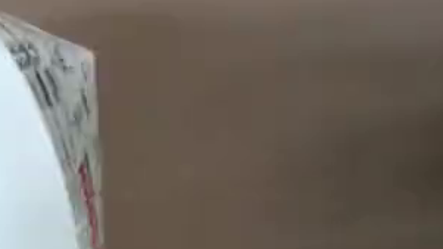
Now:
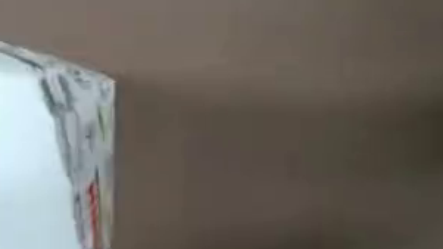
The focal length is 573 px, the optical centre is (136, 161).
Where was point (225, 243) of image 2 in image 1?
[434, 168]
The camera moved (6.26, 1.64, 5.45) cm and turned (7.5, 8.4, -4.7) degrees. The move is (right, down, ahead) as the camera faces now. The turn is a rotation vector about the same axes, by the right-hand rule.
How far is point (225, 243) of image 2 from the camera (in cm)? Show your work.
In image 1: (434, 168)
Lens distortion: small
Without the rotation = (434, 168) rotated by (-7.5, -8.4, 4.7) degrees = (333, 261)
Parallax in x = 333 - 225 = 108 px
Pixels from centre = 333 - 136 = 197 px
Depth = (focal length × move right - pixels from centre × move ahead) / parallax = (573 × 6.26 - 197 × 5.45) / 108 = (3586.98 - 1073.65) / 108 = 2513.33 / 108 = 23.3 cm
